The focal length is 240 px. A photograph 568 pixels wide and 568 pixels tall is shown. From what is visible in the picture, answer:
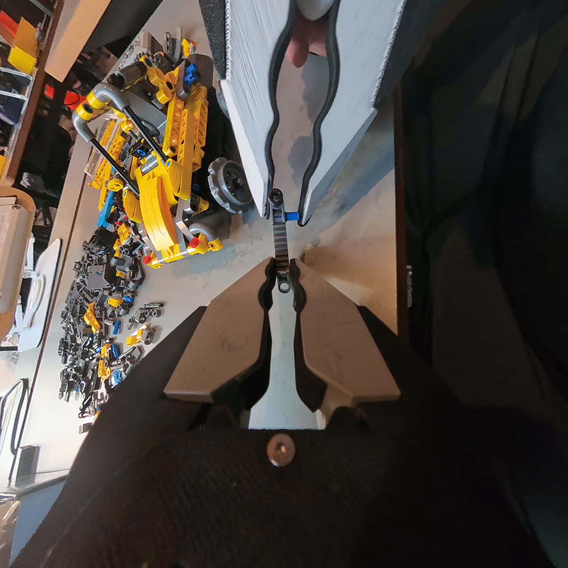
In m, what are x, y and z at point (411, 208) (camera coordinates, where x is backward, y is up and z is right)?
(-0.255, 0.081, 0.136)

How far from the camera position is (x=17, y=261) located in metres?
0.401

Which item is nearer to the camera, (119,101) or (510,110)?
(119,101)

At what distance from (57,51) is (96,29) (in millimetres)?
117

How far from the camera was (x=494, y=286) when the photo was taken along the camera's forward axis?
0.168 meters

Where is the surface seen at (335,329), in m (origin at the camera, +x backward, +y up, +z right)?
(-0.085, -0.016, 0.018)

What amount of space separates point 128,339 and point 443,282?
0.991ft

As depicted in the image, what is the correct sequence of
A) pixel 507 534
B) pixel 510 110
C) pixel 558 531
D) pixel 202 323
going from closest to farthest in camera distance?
pixel 507 534 → pixel 202 323 → pixel 558 531 → pixel 510 110

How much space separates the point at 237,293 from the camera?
0.335ft

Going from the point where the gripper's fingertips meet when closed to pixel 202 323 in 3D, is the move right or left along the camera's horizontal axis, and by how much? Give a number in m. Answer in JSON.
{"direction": "left", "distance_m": 0.030}

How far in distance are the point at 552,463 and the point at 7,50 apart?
636.4cm

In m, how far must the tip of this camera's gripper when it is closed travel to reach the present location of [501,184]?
0.166

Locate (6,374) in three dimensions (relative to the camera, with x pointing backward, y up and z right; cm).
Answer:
(-125.8, -47.7, -146.4)

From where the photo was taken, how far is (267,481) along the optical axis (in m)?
0.045

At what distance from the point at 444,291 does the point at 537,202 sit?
3.35 inches

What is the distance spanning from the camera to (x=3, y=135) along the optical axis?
60.88 inches

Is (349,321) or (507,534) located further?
(349,321)

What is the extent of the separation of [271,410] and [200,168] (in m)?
0.185

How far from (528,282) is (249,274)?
162mm

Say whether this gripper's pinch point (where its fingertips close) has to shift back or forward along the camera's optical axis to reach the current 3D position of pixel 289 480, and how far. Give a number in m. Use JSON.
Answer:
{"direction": "back", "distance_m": 0.107}

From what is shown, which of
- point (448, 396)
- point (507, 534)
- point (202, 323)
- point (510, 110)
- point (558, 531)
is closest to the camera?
point (507, 534)

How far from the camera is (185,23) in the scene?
13.50 inches

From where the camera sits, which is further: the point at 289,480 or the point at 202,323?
the point at 202,323

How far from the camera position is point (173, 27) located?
36.7 cm

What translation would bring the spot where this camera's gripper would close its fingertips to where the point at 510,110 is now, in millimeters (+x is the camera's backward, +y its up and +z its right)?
(-23, 113, 167)

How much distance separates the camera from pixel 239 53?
9.6cm

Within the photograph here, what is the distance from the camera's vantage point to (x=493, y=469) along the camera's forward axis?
0.152 m
